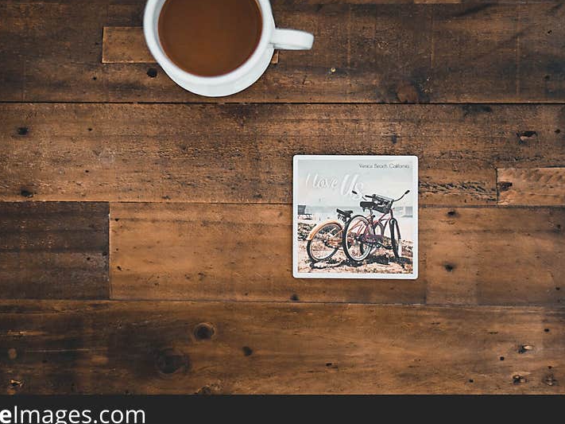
The segment joining the square photo print near (355, 217) and the white ceramic mug near (256, 57) has a length of 6.9 inches.
The point at (271, 233) and the point at (270, 317) sit about 2.8 inches from each other.
The range from the camera to the white ceramic mug near (256, 57) is 21.7 inches.
The image puts the square photo print near (355, 217) at a depth of 25.7 inches.
In this image, the depth of the point at (270, 317) is roughly 25.9 inches.
The camera sees the point at (214, 49) at a depth of 22.5 inches.
